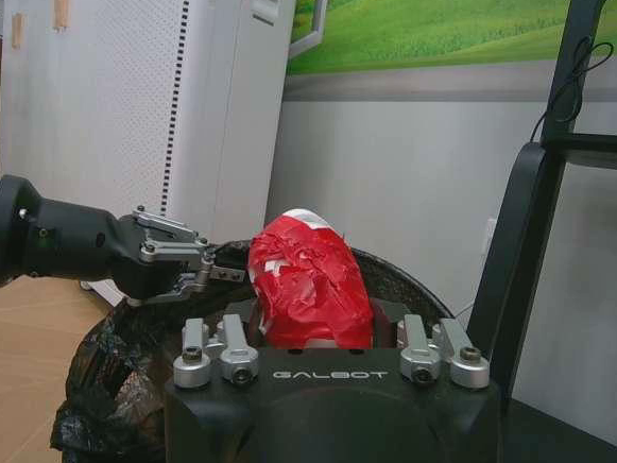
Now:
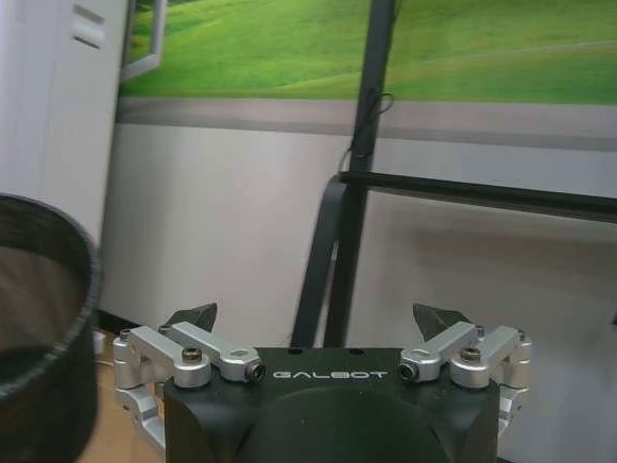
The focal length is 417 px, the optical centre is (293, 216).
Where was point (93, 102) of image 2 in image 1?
[267, 78]
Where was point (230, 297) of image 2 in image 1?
hidden
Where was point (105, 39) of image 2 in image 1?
[279, 16]
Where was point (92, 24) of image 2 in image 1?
[269, 2]
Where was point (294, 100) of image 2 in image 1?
[469, 65]
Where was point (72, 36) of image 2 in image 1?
[252, 15]
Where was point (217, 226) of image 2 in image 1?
[376, 202]
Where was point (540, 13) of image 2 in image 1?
out of view
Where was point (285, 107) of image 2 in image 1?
[458, 74]
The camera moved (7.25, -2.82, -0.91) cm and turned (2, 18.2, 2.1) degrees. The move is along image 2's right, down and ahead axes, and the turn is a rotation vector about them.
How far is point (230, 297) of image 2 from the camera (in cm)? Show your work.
Match in image 1: hidden, so can't triangulate
Depth by eye ≈ 114.6 cm
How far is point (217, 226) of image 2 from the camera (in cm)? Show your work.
Match in image 1: (376, 202)
Lens distortion: small
With the camera's turn undone = (376, 202) rotated by (-2, -18.2, -2.1) degrees = (242, 216)
Parallax in x = 242 - 217 = 25 px
Pixels from centre = 242 - 293 = -51 px
Depth = (focal length × move right - pixels from centre × move ahead) / parallax = (417 × 7.25 - (-51) × (-0.91)) / 25 = (3023.25 - 46.41) / 25 = 2976.84 / 25 = 119.1 cm
